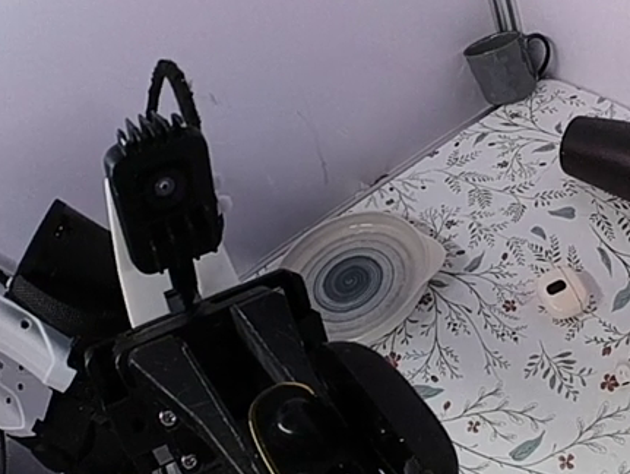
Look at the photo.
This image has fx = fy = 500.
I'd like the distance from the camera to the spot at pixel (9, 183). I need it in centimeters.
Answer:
around 52.4 centimeters
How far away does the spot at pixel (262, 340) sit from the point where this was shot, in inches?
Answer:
around 6.8 inches
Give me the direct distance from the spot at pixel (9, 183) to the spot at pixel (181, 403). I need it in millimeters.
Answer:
around 509 millimeters
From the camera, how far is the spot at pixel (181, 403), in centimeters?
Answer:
around 15.1 centimeters
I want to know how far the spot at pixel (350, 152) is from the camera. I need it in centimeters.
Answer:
around 70.5 centimeters
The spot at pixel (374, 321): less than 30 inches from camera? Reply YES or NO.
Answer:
YES
